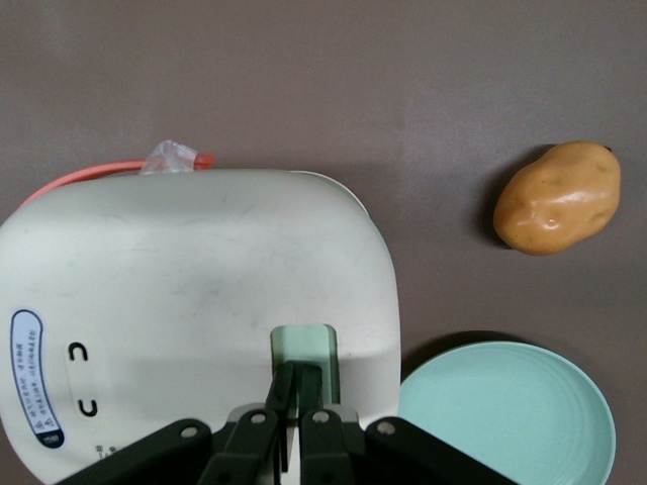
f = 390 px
* **pixel (x=208, y=264) range from camera (centimetres):** 15
* **additional distance pixel (x=55, y=39) beyond pixel (x=34, y=465) (centimetres):** 14
* **camera depth of pixel (x=574, y=86) (centimetres):** 30
